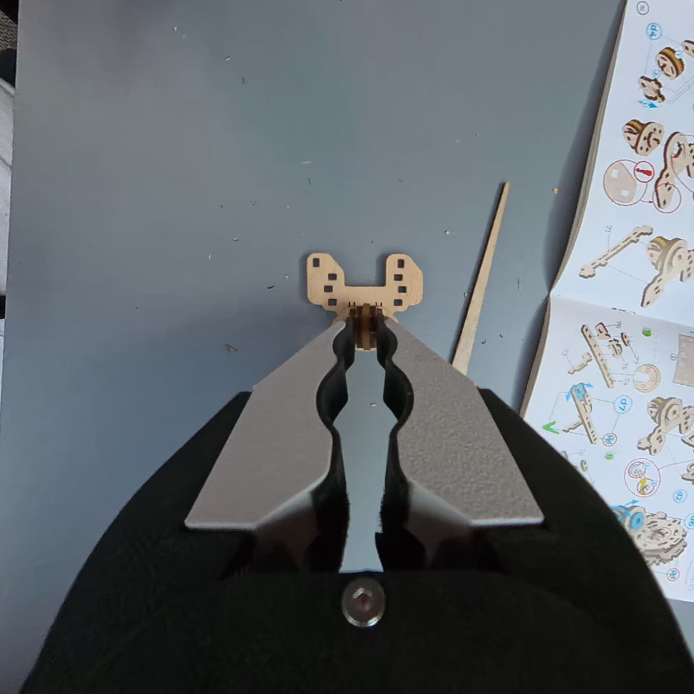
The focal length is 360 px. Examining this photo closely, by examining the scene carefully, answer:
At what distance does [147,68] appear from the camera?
0.176 metres

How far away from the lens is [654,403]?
180mm

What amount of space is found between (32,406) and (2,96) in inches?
8.62

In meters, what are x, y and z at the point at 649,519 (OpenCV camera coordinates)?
(0.171, 0.097, 0.190)

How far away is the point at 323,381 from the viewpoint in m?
0.099

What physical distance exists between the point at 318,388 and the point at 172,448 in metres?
0.133

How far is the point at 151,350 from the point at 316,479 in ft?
0.490

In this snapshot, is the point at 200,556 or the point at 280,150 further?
the point at 280,150

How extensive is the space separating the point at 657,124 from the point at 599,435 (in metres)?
0.158

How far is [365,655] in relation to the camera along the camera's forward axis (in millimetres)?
45

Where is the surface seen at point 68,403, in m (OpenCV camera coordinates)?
(-0.139, 0.028, 0.190)

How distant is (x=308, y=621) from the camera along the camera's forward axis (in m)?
0.048

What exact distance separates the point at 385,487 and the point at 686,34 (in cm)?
27.2

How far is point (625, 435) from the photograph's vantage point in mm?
183

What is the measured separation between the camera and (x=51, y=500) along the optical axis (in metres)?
0.194

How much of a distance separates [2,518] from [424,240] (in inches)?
10.15

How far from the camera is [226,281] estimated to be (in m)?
0.184

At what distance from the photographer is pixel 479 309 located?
181 millimetres

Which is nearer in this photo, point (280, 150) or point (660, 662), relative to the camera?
point (660, 662)

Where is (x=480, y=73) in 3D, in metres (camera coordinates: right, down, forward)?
(0.066, -0.134, 0.174)

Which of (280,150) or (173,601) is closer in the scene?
(173,601)
